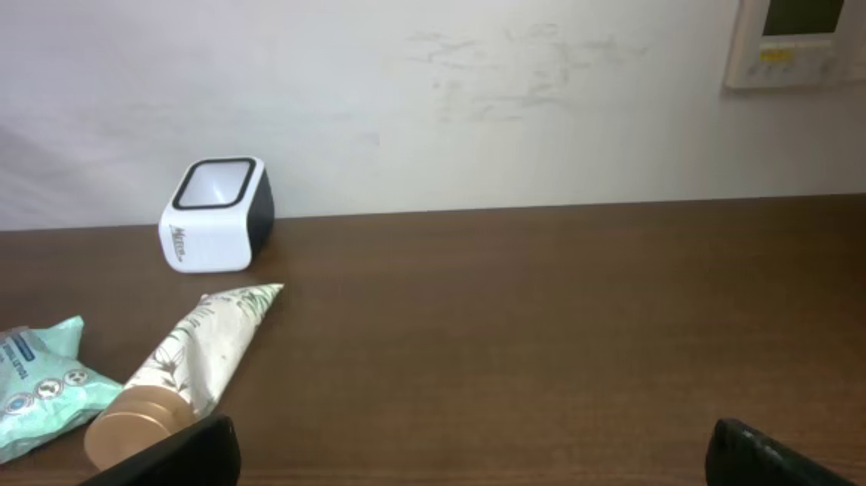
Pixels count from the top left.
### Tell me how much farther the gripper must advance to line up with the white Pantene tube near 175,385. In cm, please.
The white Pantene tube near 175,385: 17.1 cm.

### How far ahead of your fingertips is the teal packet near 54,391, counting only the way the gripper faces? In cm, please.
16.6 cm or so.

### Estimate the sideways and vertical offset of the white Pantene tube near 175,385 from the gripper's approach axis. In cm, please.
It's 18.8 cm left and 12.5 cm down in the gripper's frame.

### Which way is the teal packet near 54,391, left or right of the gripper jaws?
Going by the photo, left.

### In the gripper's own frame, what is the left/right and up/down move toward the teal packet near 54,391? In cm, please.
To line the gripper up with the teal packet near 54,391 in its own frame, it should move 26.3 cm left and 12.6 cm down.

